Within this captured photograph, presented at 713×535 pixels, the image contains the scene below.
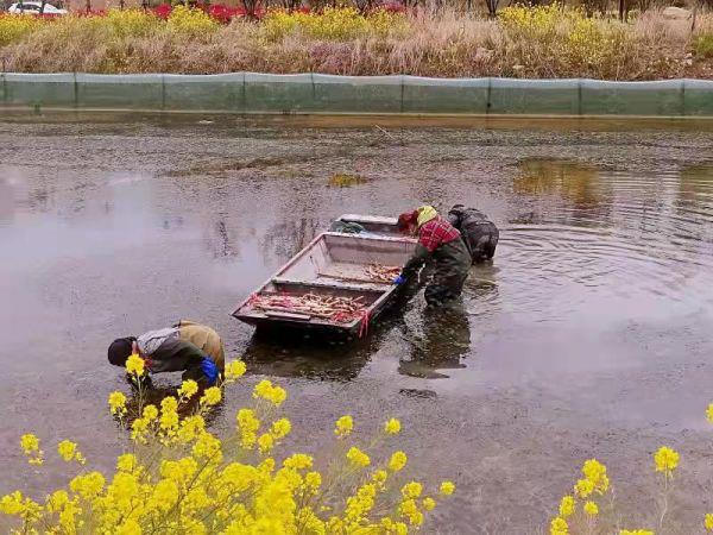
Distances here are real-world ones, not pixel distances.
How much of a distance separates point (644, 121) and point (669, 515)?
18366 millimetres

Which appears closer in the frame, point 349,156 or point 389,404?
point 389,404

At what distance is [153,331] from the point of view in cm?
853

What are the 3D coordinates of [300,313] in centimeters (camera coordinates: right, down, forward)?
(-52, 42, 890)

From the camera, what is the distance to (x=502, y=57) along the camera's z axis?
2511 cm

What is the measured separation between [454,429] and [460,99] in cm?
1726

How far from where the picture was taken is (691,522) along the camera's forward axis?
20.4ft

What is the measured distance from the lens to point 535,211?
1412cm

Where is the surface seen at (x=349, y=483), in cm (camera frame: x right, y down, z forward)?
(-4, 140, 622)

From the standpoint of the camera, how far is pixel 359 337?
8.88 metres

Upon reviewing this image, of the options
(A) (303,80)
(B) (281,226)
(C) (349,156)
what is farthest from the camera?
(A) (303,80)

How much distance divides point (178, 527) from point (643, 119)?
2162 cm

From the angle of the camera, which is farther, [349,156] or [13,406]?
[349,156]

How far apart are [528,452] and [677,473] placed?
41.7 inches

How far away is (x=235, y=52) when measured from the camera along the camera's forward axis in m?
26.1

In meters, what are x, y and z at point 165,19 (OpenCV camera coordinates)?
(-5.74, -7.46, 28.92)

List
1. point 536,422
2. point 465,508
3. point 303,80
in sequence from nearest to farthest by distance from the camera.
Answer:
1. point 465,508
2. point 536,422
3. point 303,80

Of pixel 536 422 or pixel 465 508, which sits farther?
pixel 536 422

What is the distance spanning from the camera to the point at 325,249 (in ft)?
36.7

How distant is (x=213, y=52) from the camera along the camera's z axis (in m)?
26.2

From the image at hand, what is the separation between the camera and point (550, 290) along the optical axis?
10.5 m

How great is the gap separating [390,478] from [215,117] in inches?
737

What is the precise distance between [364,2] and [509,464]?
2667 cm
